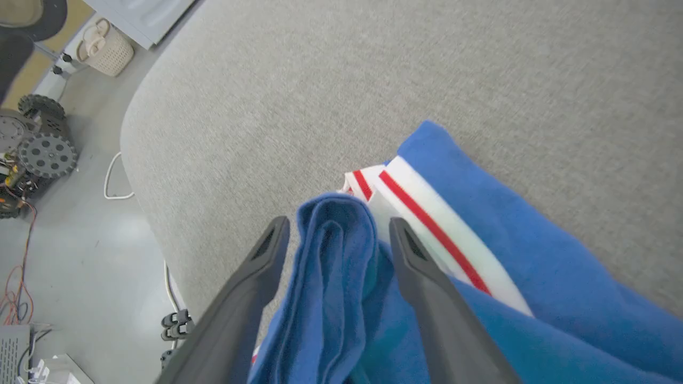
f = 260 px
> Can you measure the surface at (487, 284) to the surface at (56, 155), in meters?
They're about 1.682 m apart.
> how far is it the surface at (341, 37) to the surface at (204, 233)
(Unit: meters)
I get 0.196 m.
> The surface at (341, 37) vs the surface at (487, 284): is the first one farther from the camera?
yes
> Going by depth from the camera, is the surface at (56, 155) the nearer one relative to the surface at (538, 71)?
no
> From this vantage point, how far off is the surface at (204, 233), in meters?
0.219 m, roughly.
